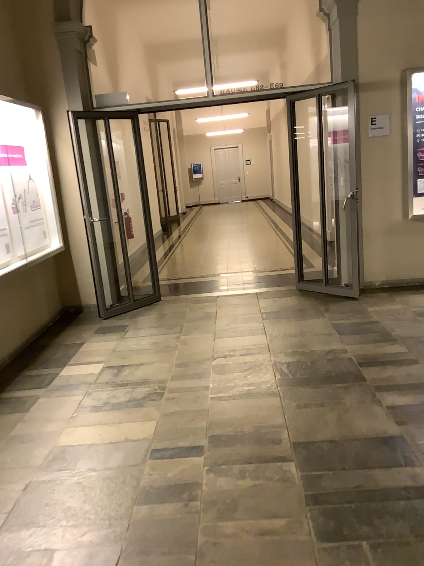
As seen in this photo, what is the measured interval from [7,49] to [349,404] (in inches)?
173

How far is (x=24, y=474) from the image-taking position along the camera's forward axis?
2598mm

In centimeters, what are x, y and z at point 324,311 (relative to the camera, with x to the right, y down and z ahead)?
(107, 28, 482)

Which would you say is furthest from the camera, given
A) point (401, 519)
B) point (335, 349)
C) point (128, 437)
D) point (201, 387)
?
point (335, 349)

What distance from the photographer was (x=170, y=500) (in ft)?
7.49

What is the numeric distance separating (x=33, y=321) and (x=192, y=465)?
9.24 ft

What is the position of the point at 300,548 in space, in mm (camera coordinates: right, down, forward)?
(340, 1017, 1935)

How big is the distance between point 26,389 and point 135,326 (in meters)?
1.45

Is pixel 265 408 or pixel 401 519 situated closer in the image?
pixel 401 519

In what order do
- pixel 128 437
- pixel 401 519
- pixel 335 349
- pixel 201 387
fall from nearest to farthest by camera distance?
pixel 401 519
pixel 128 437
pixel 201 387
pixel 335 349

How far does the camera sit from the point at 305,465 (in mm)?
2450

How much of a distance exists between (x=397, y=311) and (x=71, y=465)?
320 cm

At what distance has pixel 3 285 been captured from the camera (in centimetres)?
416

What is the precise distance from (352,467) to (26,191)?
3773 millimetres

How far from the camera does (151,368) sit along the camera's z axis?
152 inches

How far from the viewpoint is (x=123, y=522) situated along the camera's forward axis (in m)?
2.18

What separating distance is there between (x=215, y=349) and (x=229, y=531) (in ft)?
6.92

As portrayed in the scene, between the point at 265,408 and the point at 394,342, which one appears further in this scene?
the point at 394,342

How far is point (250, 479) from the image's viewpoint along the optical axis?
2383 mm

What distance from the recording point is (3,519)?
2260 mm

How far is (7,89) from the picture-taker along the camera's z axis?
4.64 metres

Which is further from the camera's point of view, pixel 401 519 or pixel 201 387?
pixel 201 387

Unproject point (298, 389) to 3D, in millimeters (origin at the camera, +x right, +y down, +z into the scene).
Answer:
(558, 692, 3261)
